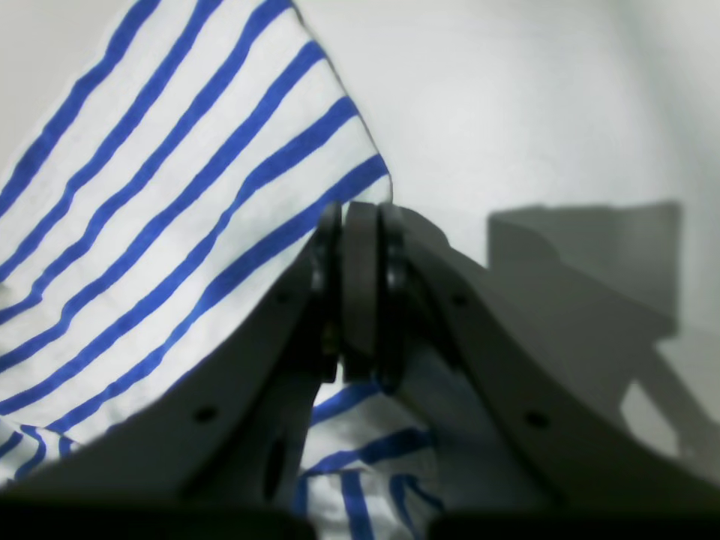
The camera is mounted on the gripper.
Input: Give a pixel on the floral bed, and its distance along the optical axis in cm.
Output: Not found.
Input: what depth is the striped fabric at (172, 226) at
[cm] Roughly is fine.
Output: 16
